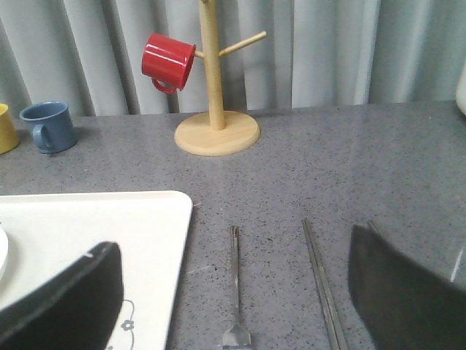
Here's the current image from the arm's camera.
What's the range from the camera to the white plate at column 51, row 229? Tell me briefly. Looks like 44.2 cm.
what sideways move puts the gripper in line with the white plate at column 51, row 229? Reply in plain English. Roughly 22.5 cm to the left for the white plate at column 51, row 229.
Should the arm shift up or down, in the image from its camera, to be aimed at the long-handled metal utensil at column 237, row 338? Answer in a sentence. That's a move down.
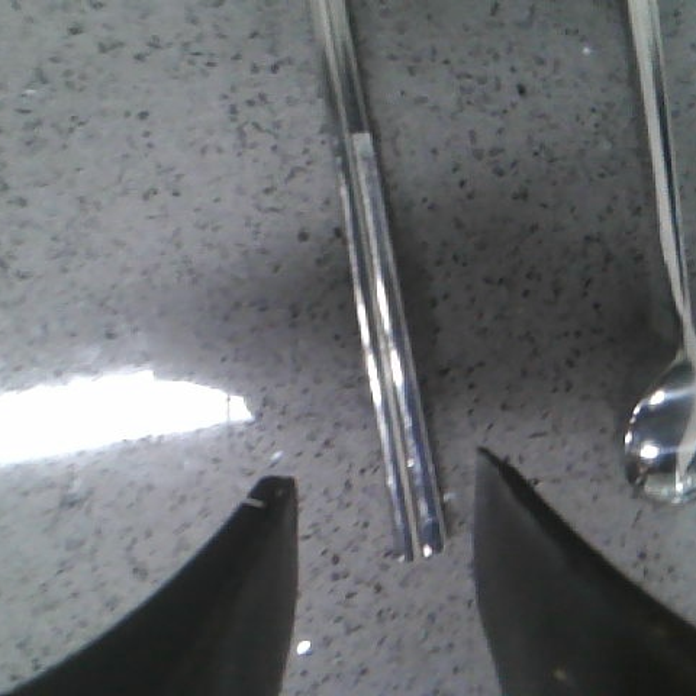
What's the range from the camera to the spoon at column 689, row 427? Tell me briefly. Looks like 20.0 cm.
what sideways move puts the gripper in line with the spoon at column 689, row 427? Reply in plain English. Roughly 8.3 cm to the right for the spoon at column 689, row 427.
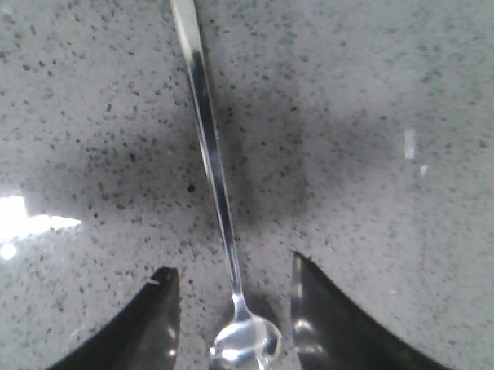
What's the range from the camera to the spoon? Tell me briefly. Looks like 19.1 cm.
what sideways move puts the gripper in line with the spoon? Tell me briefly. Roughly 0.3 cm to the right for the spoon.
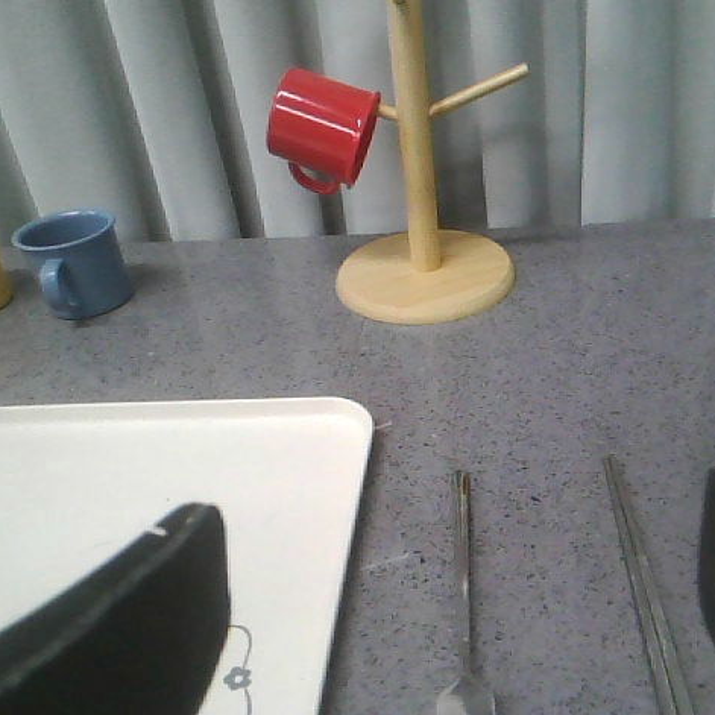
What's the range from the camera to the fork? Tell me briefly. Looks like 31.4 cm.
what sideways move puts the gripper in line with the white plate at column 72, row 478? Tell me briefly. Roughly 22.8 cm to the left for the white plate.
